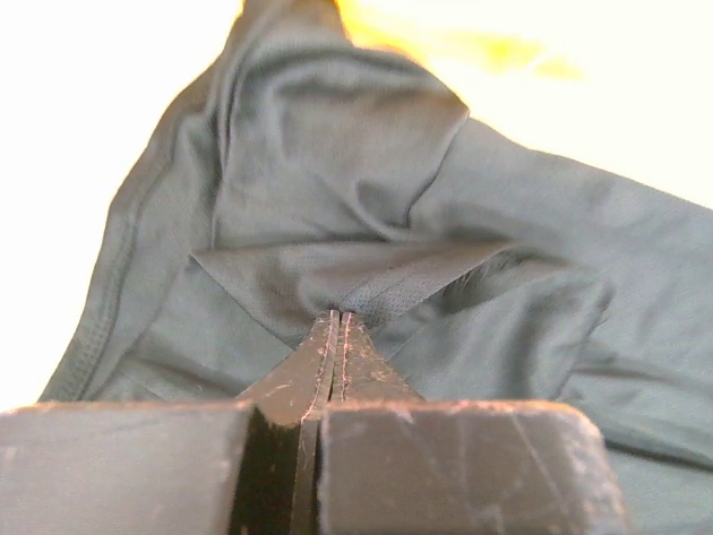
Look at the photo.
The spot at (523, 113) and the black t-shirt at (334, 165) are 85 millimetres apart.
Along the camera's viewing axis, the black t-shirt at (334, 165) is 171 millimetres out.
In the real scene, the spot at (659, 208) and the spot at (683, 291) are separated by 44 millimetres, point to point.
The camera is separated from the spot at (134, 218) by 187 millimetres.
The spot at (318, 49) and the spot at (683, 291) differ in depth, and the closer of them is the spot at (318, 49).
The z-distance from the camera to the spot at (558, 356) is 182 millimetres.
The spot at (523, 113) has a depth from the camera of 185 millimetres.
